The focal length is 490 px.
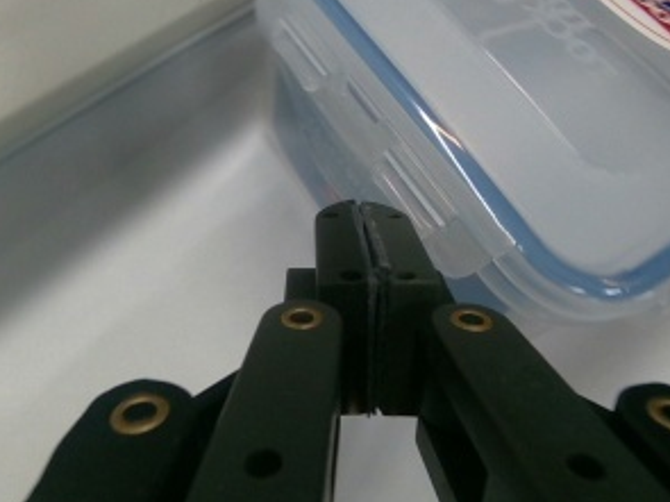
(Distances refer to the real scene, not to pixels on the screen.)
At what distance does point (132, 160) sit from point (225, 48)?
2.53 inches

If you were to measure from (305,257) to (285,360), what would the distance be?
3.46 inches

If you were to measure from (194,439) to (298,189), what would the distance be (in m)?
0.12

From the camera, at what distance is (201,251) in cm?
14.9

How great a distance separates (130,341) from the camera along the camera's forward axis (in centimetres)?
13.2

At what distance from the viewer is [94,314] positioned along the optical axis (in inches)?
5.25

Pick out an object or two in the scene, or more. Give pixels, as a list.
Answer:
- box (571, 130)

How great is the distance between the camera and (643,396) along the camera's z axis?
64 mm

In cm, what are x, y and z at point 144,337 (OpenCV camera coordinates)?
(-5.2, 2.4, 13.3)

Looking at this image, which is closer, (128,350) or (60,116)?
(128,350)

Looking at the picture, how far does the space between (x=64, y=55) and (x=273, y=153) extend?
0.07m

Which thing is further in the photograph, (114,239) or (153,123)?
(153,123)

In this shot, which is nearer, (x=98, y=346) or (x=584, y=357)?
(x=98, y=346)

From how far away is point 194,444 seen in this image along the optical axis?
0.198 ft

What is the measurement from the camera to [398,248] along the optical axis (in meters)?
0.10

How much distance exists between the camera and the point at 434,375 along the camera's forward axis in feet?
0.25

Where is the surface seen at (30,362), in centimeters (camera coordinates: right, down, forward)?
(-7.8, 2.9, 12.4)

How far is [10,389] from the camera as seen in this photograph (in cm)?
12.0
